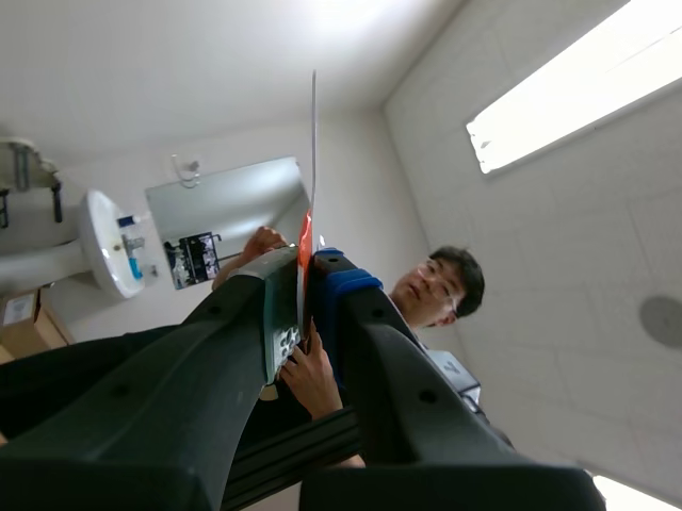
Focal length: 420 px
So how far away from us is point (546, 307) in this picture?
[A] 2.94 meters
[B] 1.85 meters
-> B
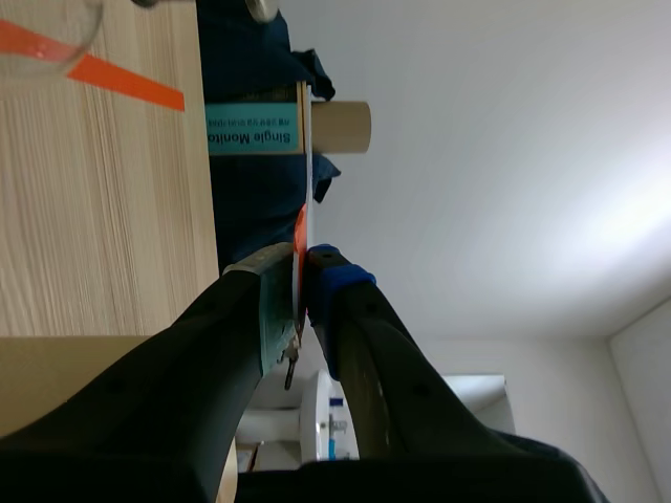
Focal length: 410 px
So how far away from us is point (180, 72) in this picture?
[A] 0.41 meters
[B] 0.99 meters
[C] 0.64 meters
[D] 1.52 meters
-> A
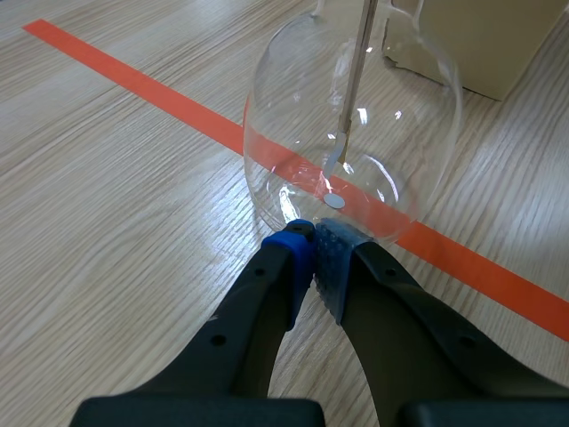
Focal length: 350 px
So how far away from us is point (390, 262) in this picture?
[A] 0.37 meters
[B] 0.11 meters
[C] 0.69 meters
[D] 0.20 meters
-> B
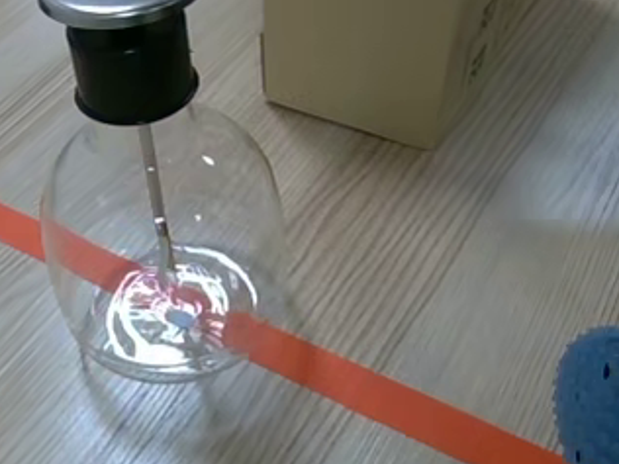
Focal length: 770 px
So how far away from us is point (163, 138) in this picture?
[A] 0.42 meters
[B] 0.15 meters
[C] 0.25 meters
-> C
